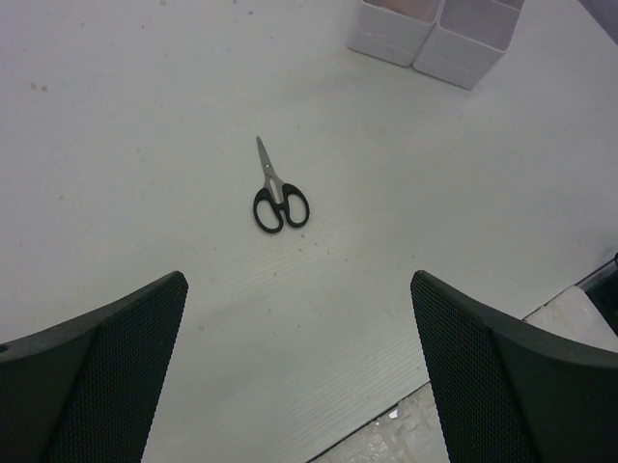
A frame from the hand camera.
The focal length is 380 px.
For the scissors seen at (279, 206) and pixel (547, 446), which is farther from the camera? -> The scissors seen at (279, 206) is the farther one.
For pixel (13, 259) and pixel (23, 36), which is farther from the camera? -> Pixel (23, 36) is the farther one.
For pixel (534, 44) and pixel (397, 282), which is farther from the camera? -> Pixel (534, 44) is the farther one.
Find the real distance, not the image one, between the scissors seen at (279, 206) and pixel (547, 446). Measure in cm. -> It's about 34.7 centimeters.
Along the viewing direction, how far away is pixel (250, 155), in cm? -> Maybe 41.7 centimeters.
How far does pixel (534, 44) sit from pixel (250, 155), in cm? -> Looks like 47.2 centimeters.
